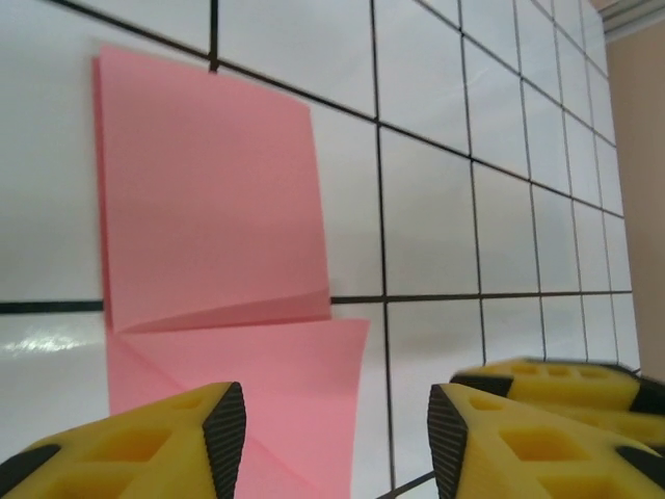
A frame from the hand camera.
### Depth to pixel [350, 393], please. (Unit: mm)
199

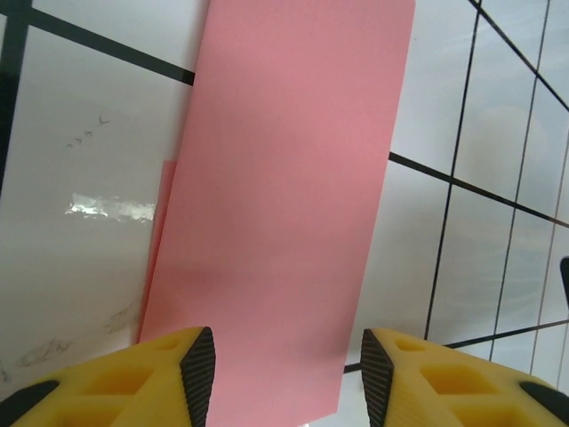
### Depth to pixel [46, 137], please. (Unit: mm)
84

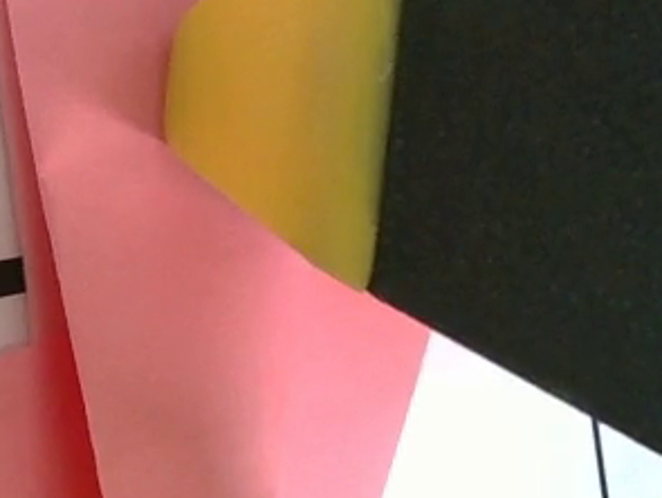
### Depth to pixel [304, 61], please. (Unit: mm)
74

